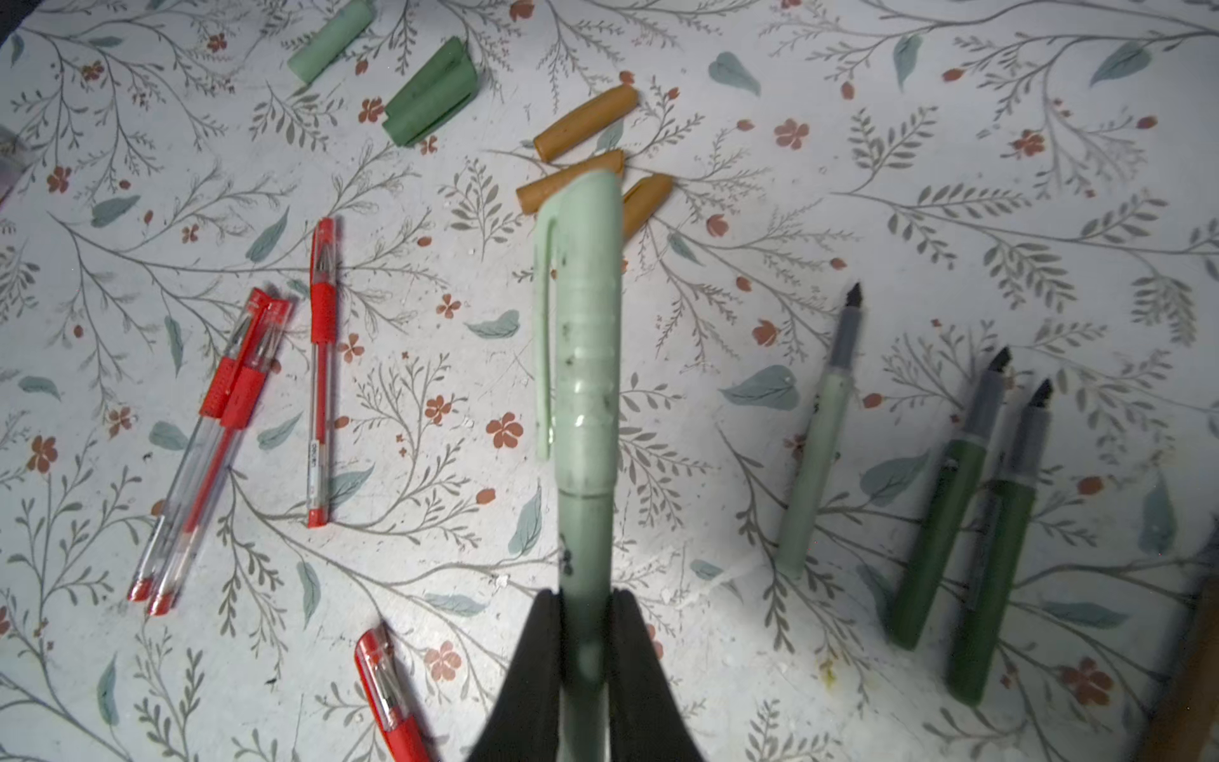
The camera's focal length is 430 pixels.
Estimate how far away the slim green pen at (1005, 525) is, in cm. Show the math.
Actual size ≈ 12.3 cm
Edges: (960, 700), (1043, 381)
Apparent size = √((1043 − 960)² + (700 − 381)²) = 330 px
Distance = focal length × actual size ÷ apparent size = 430 × 12.3 ÷ 330 = 16.0 cm
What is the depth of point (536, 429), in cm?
20.2
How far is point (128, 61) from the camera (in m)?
0.281
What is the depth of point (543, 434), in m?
0.176
